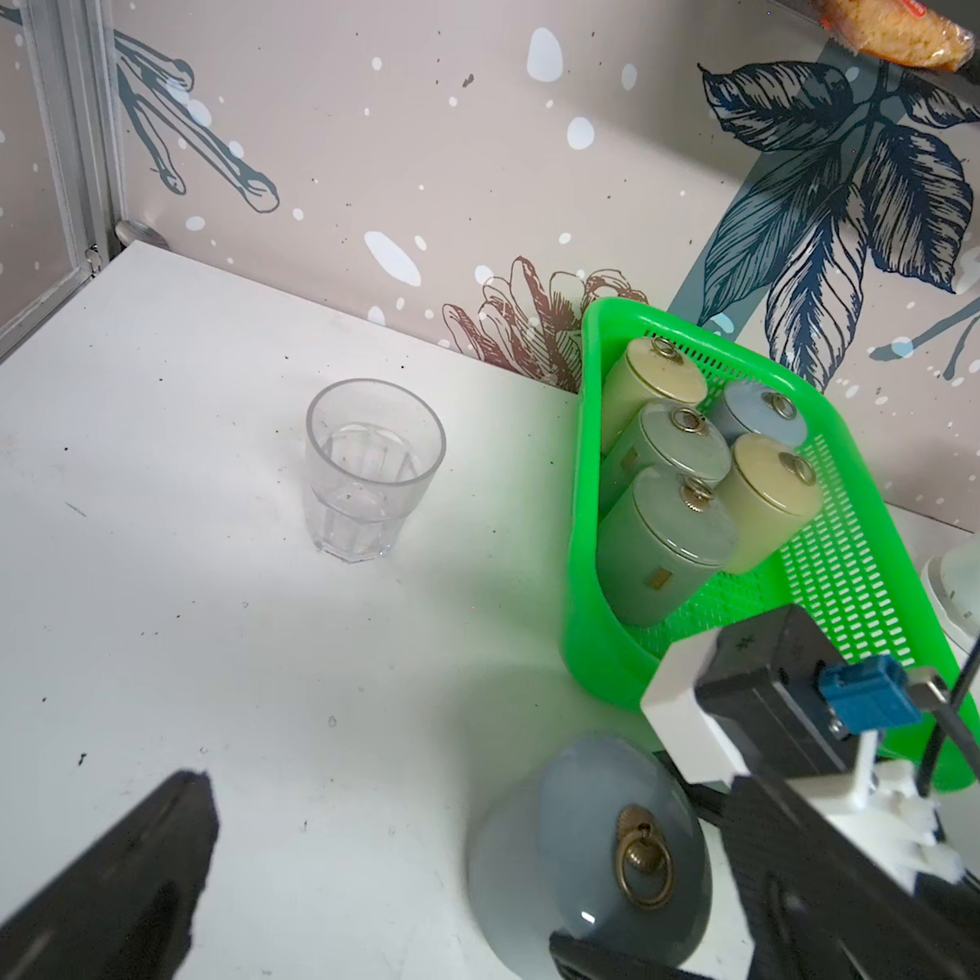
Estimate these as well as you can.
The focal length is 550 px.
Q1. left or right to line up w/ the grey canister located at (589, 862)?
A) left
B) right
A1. B

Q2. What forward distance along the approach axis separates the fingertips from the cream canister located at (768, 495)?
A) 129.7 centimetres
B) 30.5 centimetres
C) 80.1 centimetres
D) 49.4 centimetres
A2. B

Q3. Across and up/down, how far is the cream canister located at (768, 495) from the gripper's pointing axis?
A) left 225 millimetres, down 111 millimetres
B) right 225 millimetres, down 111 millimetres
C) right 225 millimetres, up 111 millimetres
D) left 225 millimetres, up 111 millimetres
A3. B

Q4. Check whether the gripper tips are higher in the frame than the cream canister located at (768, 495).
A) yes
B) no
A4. B

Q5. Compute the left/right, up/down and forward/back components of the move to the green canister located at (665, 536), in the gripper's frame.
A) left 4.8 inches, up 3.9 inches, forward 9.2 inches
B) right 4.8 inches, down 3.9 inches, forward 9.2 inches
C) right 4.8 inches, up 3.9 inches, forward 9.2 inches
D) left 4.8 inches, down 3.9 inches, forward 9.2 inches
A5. B

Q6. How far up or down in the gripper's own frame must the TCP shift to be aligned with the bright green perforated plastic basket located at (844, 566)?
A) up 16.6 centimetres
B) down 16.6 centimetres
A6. B

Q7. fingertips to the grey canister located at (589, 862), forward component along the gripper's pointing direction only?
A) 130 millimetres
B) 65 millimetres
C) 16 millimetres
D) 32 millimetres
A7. B

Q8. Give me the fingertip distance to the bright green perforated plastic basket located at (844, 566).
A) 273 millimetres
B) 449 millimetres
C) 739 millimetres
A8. B

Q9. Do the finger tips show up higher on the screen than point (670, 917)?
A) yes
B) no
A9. A

